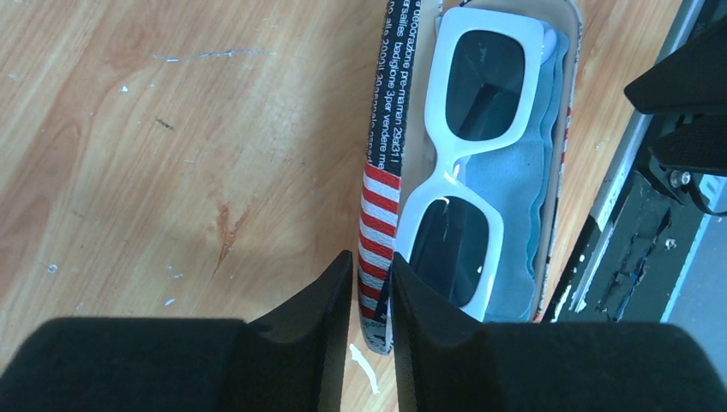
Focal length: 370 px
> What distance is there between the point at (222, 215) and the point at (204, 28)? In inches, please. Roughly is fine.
3
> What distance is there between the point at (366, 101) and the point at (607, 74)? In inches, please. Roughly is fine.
7
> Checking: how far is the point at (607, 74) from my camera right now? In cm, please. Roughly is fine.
24
